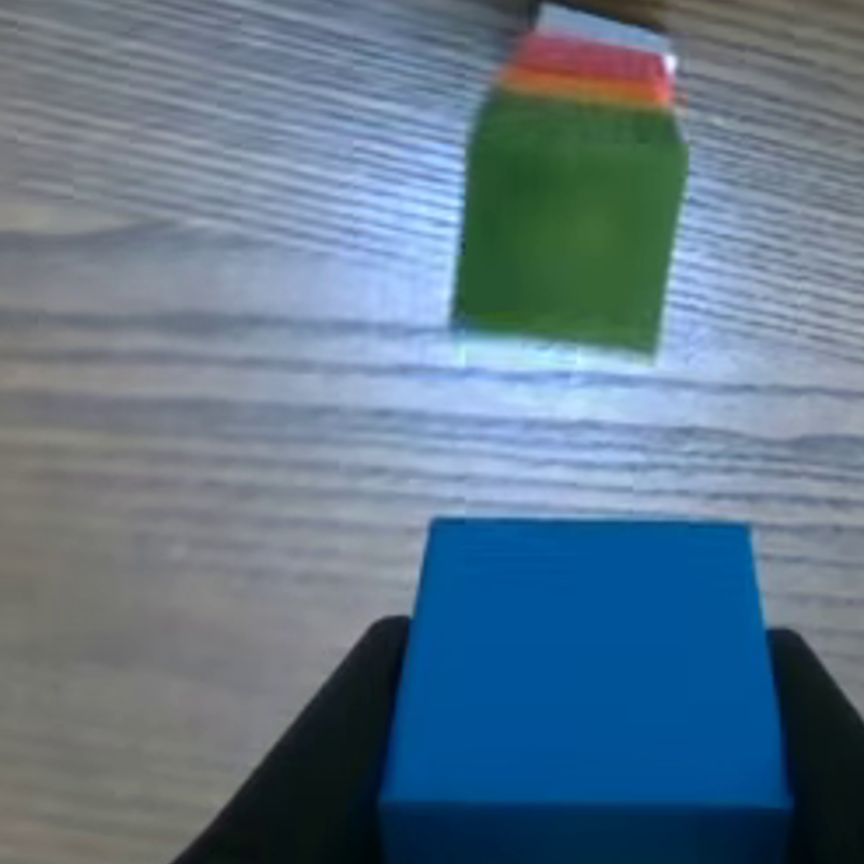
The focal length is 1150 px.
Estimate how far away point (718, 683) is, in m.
0.077
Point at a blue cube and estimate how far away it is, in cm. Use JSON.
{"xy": [585, 694], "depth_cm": 7.6}
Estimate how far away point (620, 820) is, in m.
0.069
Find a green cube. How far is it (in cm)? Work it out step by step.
Location: (568, 236)
Edges: (465, 209), (673, 234)
Apparent span = sqrt((673 - 465)^2 + (234 - 209)^2) = 209 px
Physical span ≈ 2.5 cm
Depth = focal length * physical span / apparent span = 1150 * 2.5 / 209 = 13.8 cm
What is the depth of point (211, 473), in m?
0.267
